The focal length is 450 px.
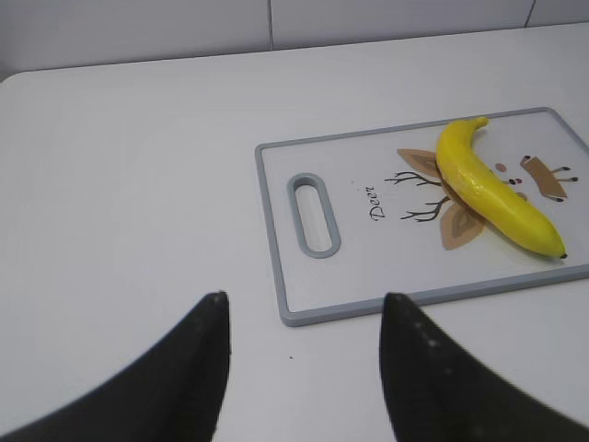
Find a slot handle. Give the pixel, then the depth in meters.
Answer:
[313, 213], 0.457 meters

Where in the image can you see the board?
(303, 303)

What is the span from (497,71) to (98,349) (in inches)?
22.91

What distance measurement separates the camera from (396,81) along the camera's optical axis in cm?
60.9

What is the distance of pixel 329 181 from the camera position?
1.582 feet

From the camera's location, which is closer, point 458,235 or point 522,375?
point 522,375

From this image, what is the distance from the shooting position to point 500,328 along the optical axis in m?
0.374

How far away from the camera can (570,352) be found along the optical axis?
0.359m

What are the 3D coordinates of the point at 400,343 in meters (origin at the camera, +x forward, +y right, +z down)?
(0.100, 0.023, 0.030)

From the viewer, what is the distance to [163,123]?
0.560m

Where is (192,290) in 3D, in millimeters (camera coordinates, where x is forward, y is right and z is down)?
(402, -93, 75)

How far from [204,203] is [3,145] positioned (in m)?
0.269

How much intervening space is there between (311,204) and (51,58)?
0.450 metres

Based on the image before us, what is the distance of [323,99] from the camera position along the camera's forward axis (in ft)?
1.921

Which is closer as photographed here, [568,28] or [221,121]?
[221,121]

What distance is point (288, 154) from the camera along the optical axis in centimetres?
51.3

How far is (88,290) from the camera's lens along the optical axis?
0.404 m

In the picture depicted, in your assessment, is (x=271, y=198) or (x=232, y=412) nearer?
(x=232, y=412)

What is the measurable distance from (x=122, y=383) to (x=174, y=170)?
1.466 ft
